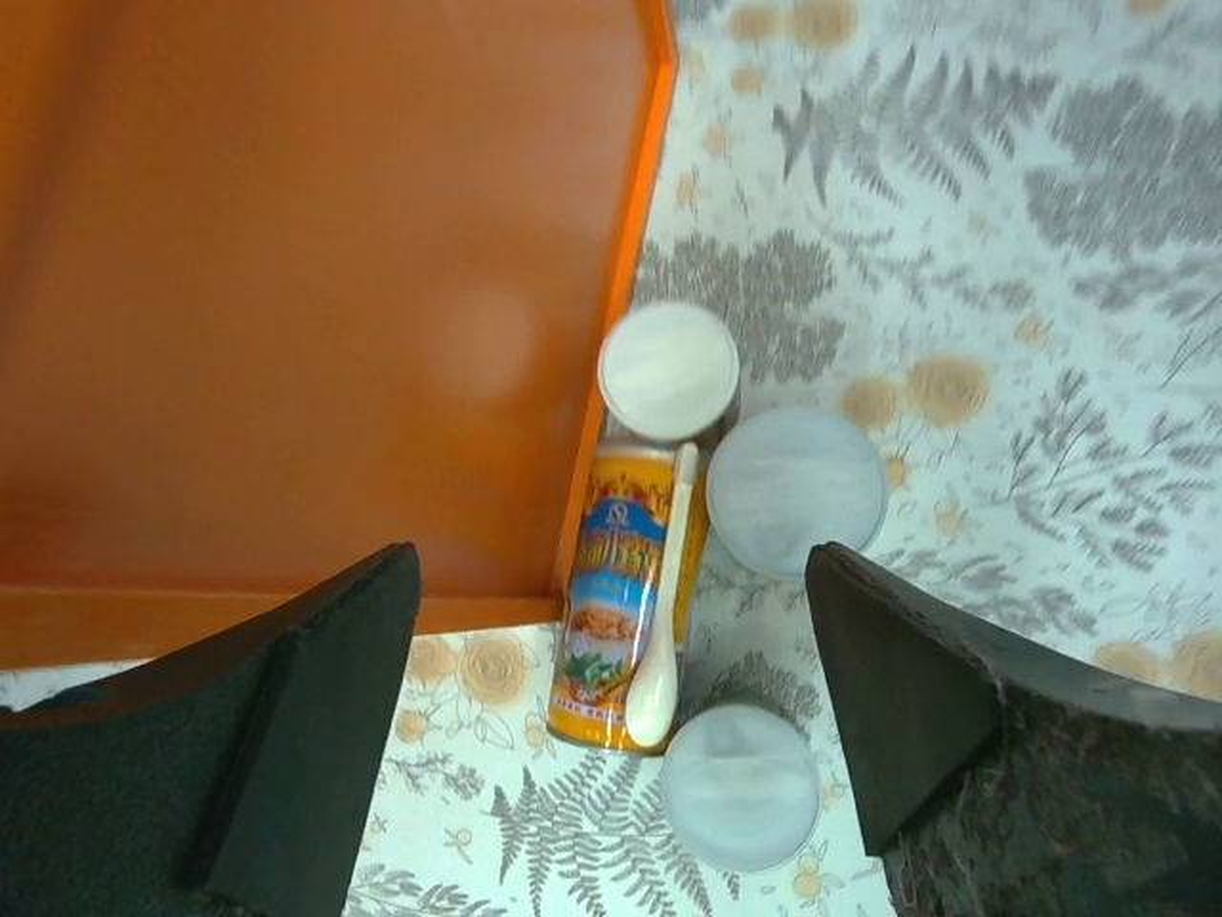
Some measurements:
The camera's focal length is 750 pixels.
<question>How far should the jaws open to grab the white lid at x=669, y=358?</question>
<answer>65 mm.</answer>
<question>Work out how far the tall yellow can at x=625, y=514 is from the camera's viewpoint.</question>
<answer>347 mm.</answer>
<question>Along the viewing direction, how far away is the white lid at x=669, y=358?</question>
<answer>348 mm.</answer>
